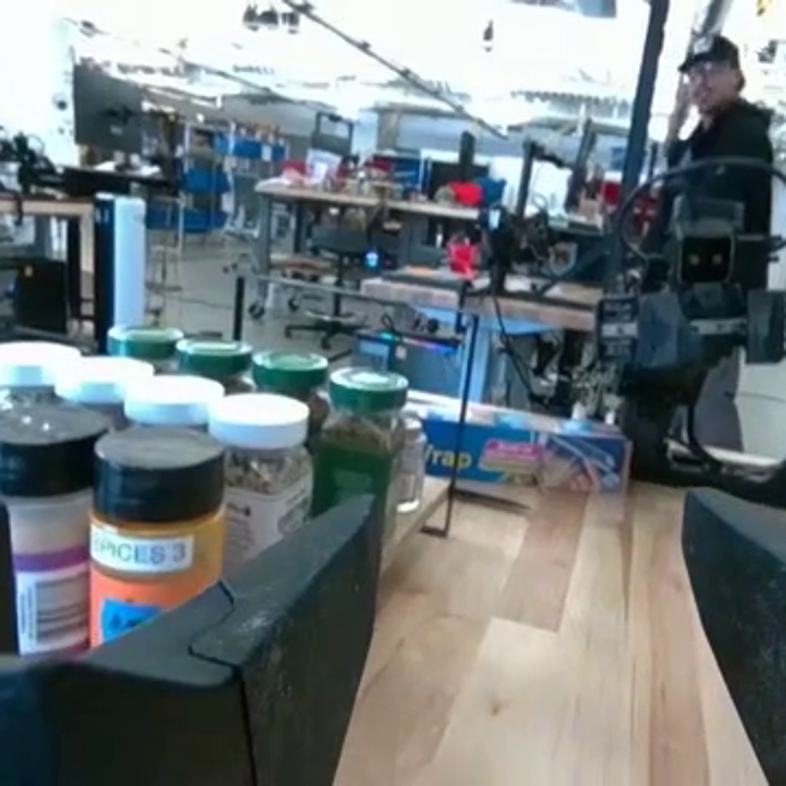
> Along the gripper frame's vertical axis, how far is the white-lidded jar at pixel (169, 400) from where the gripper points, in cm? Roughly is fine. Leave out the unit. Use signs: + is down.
6
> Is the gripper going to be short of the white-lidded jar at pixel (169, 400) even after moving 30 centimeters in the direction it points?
No
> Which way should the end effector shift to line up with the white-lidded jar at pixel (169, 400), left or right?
left
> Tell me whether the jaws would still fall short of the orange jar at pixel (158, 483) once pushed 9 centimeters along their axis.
Yes
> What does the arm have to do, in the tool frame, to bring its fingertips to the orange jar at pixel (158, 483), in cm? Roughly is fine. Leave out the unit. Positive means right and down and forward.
-12, 5, 12
